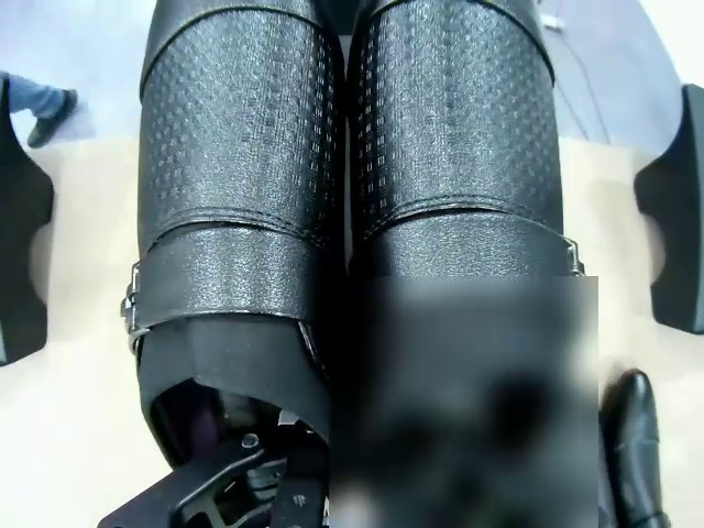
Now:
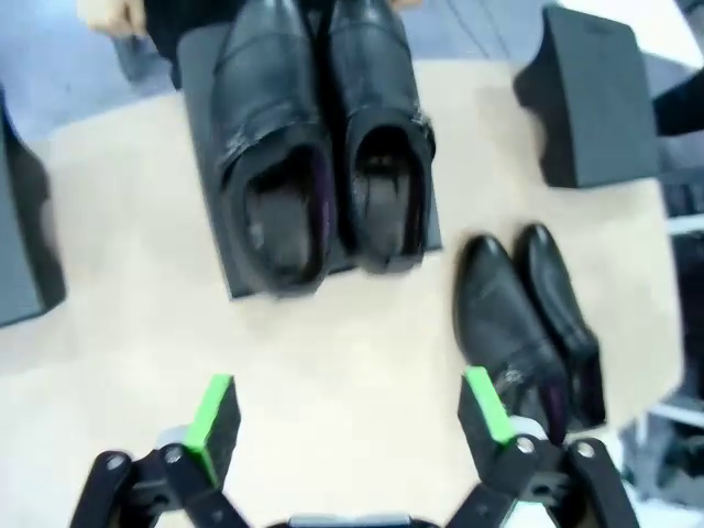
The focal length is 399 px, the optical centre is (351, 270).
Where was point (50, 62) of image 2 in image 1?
[134, 64]
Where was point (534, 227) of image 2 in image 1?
[634, 375]
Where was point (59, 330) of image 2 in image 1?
[34, 375]
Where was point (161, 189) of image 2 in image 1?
hidden
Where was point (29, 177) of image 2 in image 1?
[24, 194]
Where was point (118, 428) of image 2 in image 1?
[78, 499]
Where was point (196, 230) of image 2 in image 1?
hidden
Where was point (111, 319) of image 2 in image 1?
[88, 384]
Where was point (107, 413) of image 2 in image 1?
[69, 479]
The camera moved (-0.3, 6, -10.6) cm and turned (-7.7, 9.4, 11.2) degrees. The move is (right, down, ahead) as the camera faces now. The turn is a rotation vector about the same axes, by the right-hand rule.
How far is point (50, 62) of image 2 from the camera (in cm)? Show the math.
Same point in image 1: (134, 64)
Lens distortion: too large to triangulate
Depth: about 112.7 cm
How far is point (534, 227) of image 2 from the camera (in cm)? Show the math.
Same point in image 1: (634, 375)
Lens distortion: too large to triangulate
Depth: about 44.9 cm
